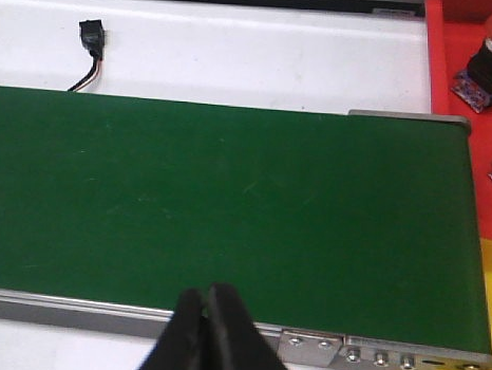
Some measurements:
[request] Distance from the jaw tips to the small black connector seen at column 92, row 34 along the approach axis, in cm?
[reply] 39.7 cm
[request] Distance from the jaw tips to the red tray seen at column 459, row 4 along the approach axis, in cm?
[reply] 38.6 cm
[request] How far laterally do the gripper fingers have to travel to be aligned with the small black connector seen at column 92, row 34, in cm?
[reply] 10.9 cm to the left
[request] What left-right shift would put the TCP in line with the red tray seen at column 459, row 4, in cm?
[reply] 21.6 cm to the right
